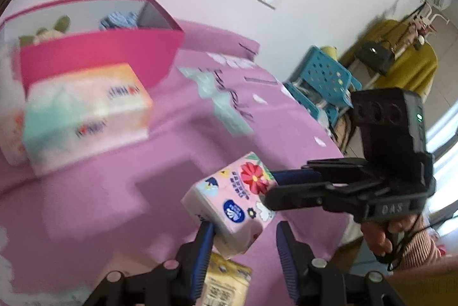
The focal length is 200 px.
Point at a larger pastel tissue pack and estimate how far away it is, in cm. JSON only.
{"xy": [83, 115], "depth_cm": 10.6}
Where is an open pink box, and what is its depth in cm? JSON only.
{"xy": [102, 54], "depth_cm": 13.0}
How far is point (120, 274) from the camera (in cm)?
6.2
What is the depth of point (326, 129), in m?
0.909
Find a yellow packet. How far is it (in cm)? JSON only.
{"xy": [220, 297], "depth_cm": 12.0}
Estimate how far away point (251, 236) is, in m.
0.122
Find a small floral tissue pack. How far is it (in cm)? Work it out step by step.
Position in the image: (232, 201)
Edge pixels: (214, 173), (261, 233)
Size in the image = sqrt((261 - 214)**2 + (233 - 173)**2) = 76 px
Physical size ~ 5.0 cm
Depth = focal length * physical size / size in the image = 200 * 5.0 / 76 = 13.2 cm
